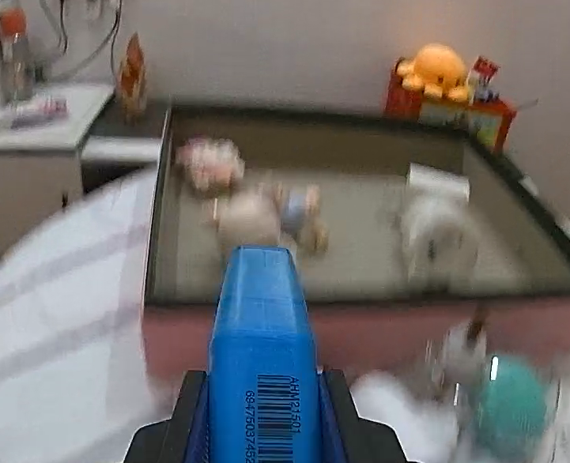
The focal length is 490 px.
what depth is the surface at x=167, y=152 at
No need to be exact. The distance from the camera to the surface at x=167, y=152 is 13 in.
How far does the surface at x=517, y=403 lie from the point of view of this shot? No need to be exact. The surface at x=517, y=403 appears at a camera distance of 9 in.
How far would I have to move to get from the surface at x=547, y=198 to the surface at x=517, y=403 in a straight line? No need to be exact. The surface at x=547, y=198 and the surface at x=517, y=403 sit about 67 in from each other.
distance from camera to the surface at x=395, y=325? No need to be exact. From where the picture was taken, the surface at x=395, y=325 is about 9 in away.
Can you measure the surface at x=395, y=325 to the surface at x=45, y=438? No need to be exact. The 3D distance between the surface at x=395, y=325 and the surface at x=45, y=438 comes to 7 in.
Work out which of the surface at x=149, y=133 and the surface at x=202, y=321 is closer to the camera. Of the surface at x=149, y=133 and the surface at x=202, y=321, nearest the camera position is the surface at x=202, y=321.
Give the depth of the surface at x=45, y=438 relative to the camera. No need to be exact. Judging by eye, the surface at x=45, y=438 is 8 in from the camera.
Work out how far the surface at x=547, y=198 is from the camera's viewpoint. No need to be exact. In this image, the depth of the surface at x=547, y=198 is roughly 65 in.
